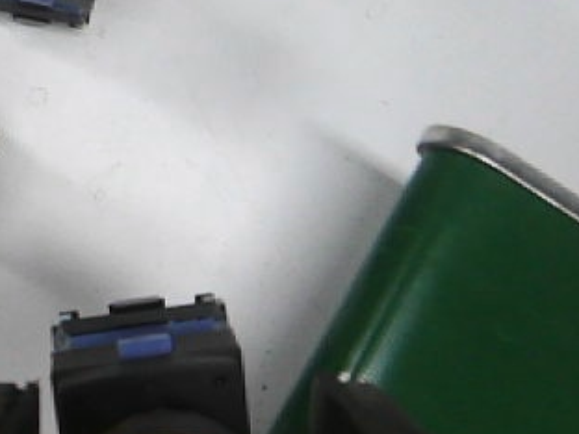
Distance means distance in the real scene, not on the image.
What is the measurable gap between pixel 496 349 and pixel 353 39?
11.0cm

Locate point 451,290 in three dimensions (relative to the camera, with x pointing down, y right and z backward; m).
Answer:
(0.017, 0.036, -0.213)

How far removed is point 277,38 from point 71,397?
0.166 metres

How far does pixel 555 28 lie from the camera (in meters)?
0.303

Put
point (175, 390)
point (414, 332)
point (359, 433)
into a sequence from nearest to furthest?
point (359, 433)
point (175, 390)
point (414, 332)

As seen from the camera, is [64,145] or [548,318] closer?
[548,318]

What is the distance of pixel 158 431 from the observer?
12.5 centimetres

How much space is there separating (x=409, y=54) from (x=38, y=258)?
12.9 cm

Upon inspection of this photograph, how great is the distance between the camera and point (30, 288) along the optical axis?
25.1 centimetres

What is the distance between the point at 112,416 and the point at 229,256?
136mm

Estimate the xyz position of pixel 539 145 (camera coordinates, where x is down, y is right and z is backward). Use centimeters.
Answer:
(-2.2, 7.8, -30.2)

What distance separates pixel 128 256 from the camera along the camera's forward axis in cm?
26.0

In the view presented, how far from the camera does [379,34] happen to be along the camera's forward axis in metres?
0.285

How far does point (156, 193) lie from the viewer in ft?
0.862

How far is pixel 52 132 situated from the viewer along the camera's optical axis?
253 millimetres

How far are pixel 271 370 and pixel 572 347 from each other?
8.8 centimetres

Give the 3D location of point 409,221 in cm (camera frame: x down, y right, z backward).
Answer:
(0.1, 2.7, -21.7)

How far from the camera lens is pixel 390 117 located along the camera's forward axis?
286 millimetres

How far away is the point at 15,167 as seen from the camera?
250 millimetres

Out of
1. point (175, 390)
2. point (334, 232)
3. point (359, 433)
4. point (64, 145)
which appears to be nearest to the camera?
point (359, 433)

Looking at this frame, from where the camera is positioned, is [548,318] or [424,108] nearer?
[548,318]

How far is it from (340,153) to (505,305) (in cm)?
8.2

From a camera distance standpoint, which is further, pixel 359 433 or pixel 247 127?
pixel 247 127
